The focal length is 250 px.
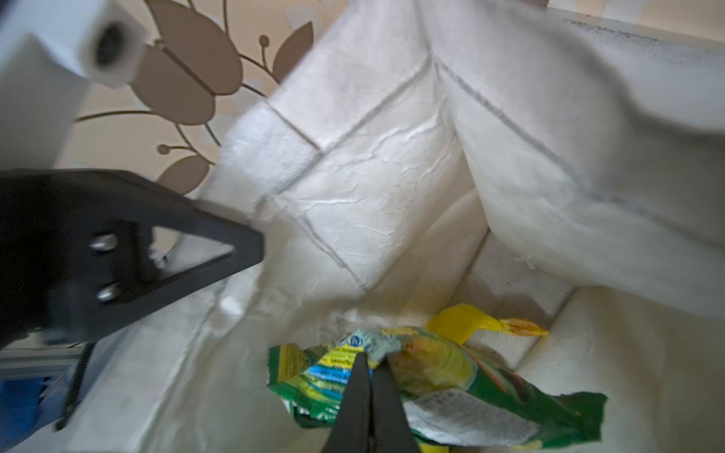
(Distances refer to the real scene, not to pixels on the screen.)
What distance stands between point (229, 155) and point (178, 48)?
0.37 meters

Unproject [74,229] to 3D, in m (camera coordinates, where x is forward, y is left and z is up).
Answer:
(0.100, 0.117, -0.003)

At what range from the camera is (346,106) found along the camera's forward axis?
0.320 feet

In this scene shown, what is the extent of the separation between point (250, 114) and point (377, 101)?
53mm

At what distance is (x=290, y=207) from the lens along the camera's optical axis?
14.4 centimetres

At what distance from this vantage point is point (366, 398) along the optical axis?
0.229ft

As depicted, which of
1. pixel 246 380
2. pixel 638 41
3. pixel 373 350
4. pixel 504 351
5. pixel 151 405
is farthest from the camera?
pixel 638 41

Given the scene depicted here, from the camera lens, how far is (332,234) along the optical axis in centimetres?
16.3

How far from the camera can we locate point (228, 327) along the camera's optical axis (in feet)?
0.47

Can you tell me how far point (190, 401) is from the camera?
0.13m

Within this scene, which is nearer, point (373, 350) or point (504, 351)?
point (373, 350)

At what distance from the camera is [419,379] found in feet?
0.29

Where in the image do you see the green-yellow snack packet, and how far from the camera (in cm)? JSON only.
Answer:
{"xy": [451, 384], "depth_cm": 8.8}

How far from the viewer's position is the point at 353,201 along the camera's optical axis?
13.8cm

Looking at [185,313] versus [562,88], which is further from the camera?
[185,313]

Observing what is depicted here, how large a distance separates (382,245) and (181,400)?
0.13m

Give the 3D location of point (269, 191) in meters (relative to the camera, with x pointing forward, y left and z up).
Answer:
(0.130, 0.052, 0.014)
